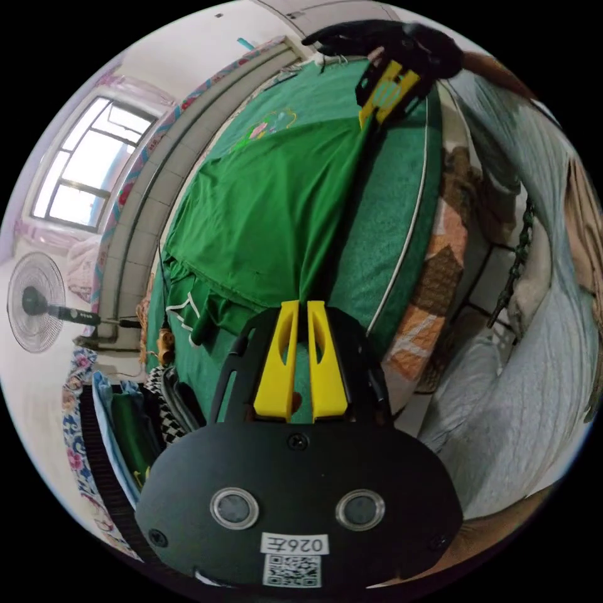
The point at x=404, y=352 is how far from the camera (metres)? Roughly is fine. 0.16
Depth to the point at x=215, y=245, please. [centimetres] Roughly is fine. 29
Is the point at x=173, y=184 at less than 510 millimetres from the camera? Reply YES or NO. NO
